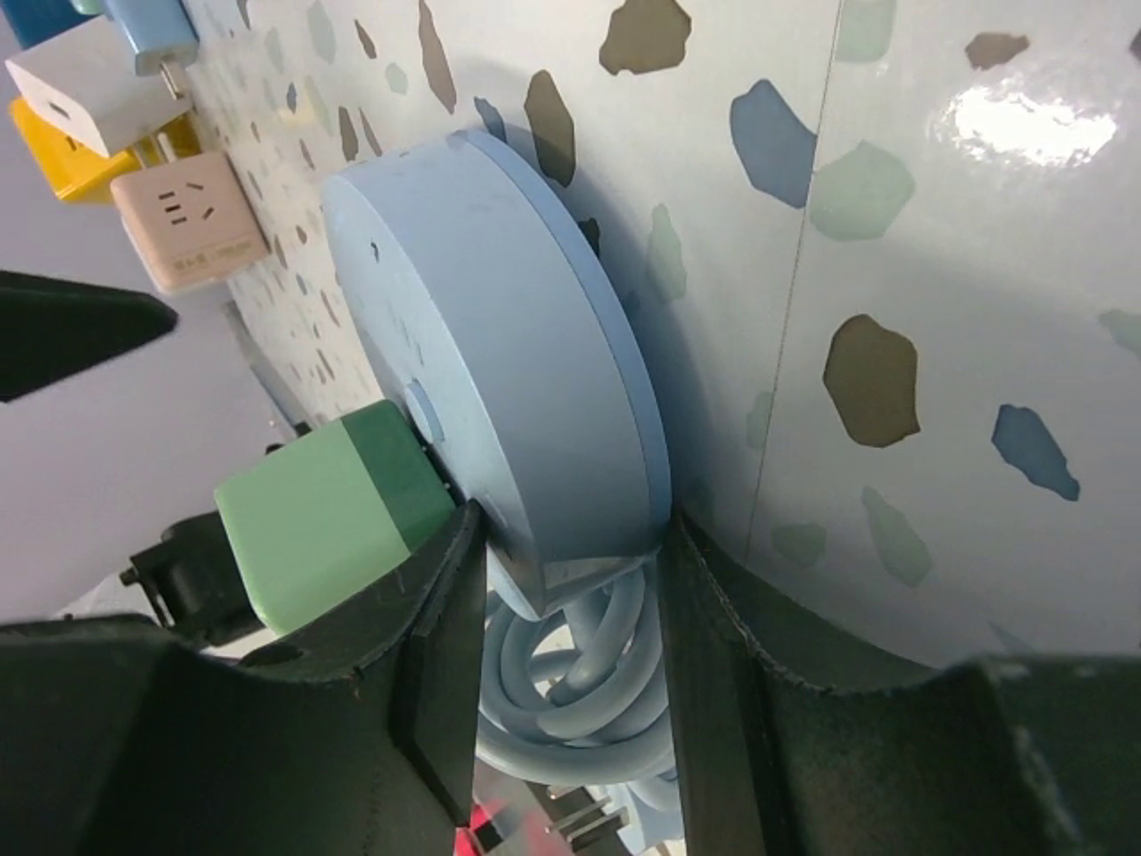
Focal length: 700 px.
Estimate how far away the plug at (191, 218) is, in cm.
34.4
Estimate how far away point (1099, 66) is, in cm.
5.6
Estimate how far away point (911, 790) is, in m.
0.041
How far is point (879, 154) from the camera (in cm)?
7.5
